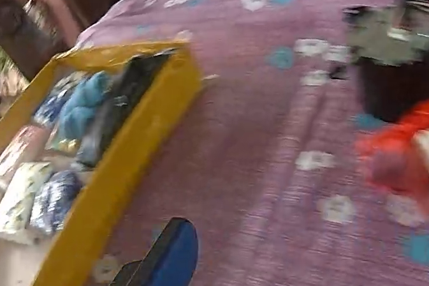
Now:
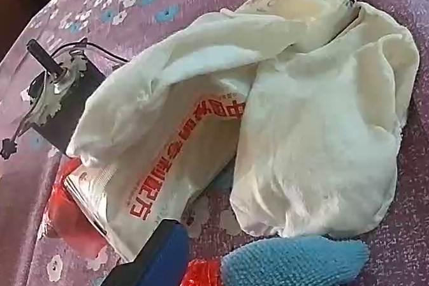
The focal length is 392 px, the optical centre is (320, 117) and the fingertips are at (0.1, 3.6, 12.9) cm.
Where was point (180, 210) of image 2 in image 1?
out of view
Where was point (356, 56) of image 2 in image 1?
out of view
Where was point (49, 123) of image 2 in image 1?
[396, 67]
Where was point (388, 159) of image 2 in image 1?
out of view
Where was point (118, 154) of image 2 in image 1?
out of view
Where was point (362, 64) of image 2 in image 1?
out of view
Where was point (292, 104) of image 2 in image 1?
out of view
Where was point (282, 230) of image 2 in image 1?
out of view
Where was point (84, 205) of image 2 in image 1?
out of view
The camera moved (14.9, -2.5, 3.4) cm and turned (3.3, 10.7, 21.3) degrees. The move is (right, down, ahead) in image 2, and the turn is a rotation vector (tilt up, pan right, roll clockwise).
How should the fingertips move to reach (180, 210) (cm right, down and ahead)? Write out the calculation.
Same point in image 1: out of view, so can't triangulate
Depth by eye ≈ 16.2 cm
Right of the camera ≈ -6.2 cm
Down from the camera ≈ 4.1 cm
Offset = (right, down, depth) − fingertips = (-6.2, 4.1, 16.2) − (0.1, 3.6, 12.9) = (-6.3, 0.5, 3.3) cm
Would the fingertips close on that exact spot? no
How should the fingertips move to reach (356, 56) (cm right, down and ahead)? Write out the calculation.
Same point in image 1: out of view, so can't triangulate
Depth by eye ≈ 16.3 cm
Right of the camera = (x − centre x) × depth ÷ focal length = (356 − 320) × 16.3 ÷ 392 = 1.5 cm
Down from the camera = (y − centre y) × depth ÷ focal length = (56 − 117) × 16.3 ÷ 392 = -2.5 cm
Offset = (right, down, depth) − fingertips = (1.5, -2.5, 16.3) − (0.1, 3.6, 12.9) = (1.4, -6.1, 3.4) cm
Would the fingertips close on that exact spot? no
